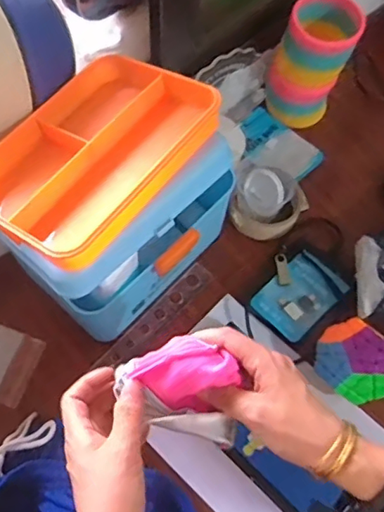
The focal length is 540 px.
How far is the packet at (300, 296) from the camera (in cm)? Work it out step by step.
Edge pixels: (268, 324), (327, 266)
Real size ≈ 9.4 cm
Size in pixels = √((327 - 268)² + (324 - 266)²) = 83 px
Depth = focal length · real size / size in pixels = 540 · 9.4 / 83 = 61.2 cm
